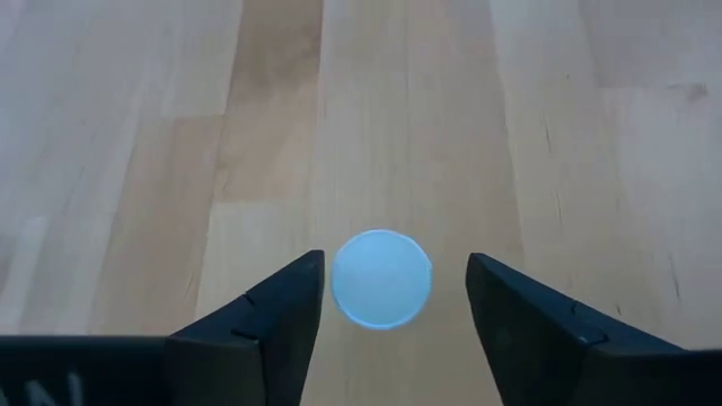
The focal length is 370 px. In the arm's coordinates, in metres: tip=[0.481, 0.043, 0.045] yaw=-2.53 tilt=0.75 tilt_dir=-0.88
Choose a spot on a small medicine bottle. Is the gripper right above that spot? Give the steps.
Small medicine bottle: pixel (381, 280)
Spot straight below the gripper: (398, 270)
Gap right in the picture ≈ -0.004 m
Gap up in the picture ≈ -0.006 m
Picture right, in the arm's axes = (cos(yaw), sin(yaw)) = (cos(-2.53), sin(-2.53)) = (-0.819, -0.574)
Picture up, in the arm's axes = (-sin(yaw), cos(yaw)) = (0.574, -0.819)
Move = gap right × picture right + gap up × picture up = -0.004 × (-0.819, -0.574) + (-0.006) × (0.574, -0.819) = (0.000, 0.007) m
New position = tip + move = (0.481, 0.043) + (0.000, 0.007) = (0.481, 0.050) m
Length of the move = √(0.000² + 0.007²) = 0.007 m
Lined up (within 0.02 m)? 0.007 < 0.02, so yes
